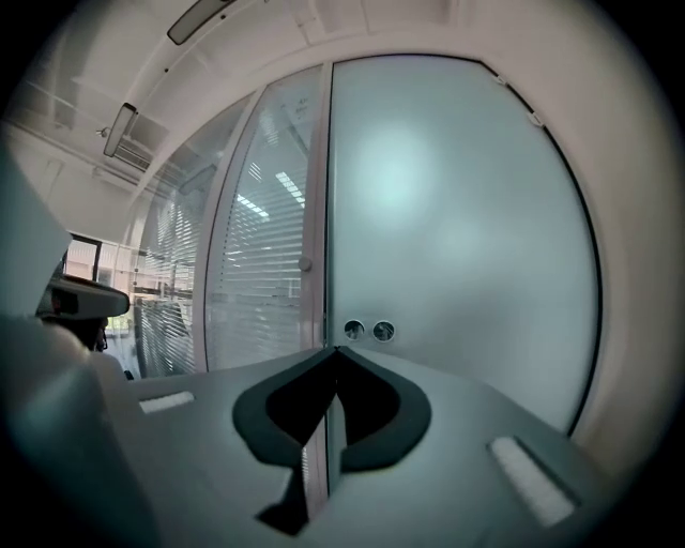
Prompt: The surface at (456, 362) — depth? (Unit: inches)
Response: That's 10.4 in.

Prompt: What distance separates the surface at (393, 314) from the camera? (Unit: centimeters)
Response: That's 31.7 cm.

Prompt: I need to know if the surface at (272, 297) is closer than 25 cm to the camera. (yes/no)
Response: No

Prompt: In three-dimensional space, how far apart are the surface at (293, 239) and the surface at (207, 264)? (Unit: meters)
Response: 0.336 m or so.

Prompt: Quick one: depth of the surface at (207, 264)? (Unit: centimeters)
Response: 44.1 cm.

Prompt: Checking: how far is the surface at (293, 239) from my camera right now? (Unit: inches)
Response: Approximately 15.1 in.

